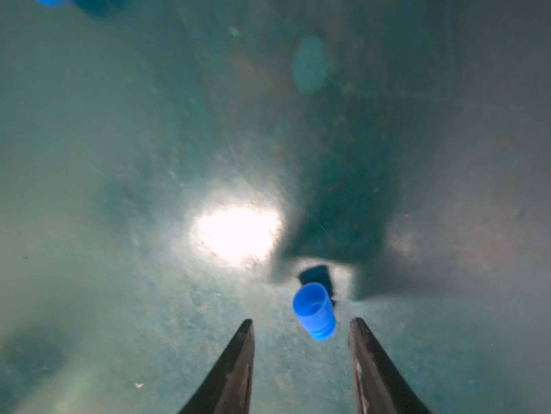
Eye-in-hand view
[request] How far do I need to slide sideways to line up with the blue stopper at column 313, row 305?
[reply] Right by 0.5 centimetres
